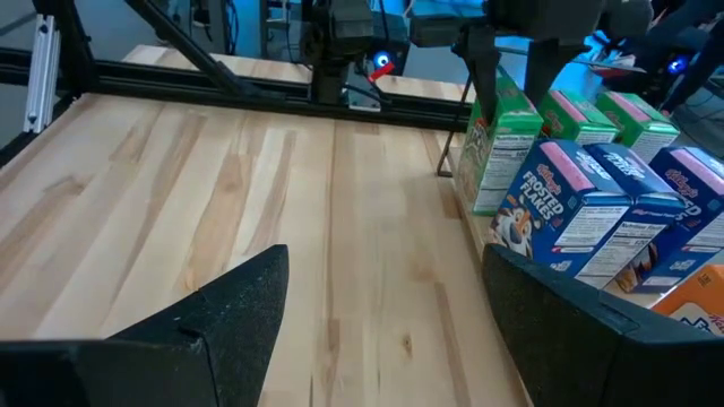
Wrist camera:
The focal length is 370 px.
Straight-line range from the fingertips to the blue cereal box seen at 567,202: eight inches.
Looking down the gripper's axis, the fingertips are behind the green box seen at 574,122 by nine inches.
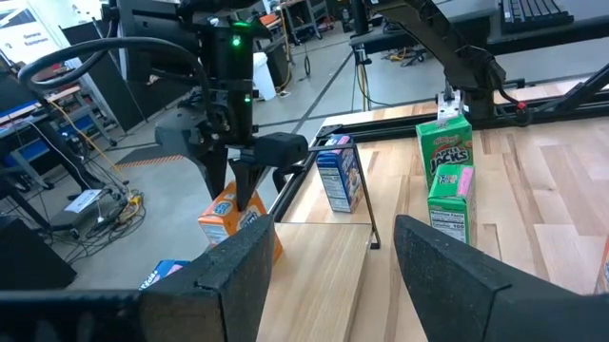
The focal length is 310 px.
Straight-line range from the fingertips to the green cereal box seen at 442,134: sixteen inches.
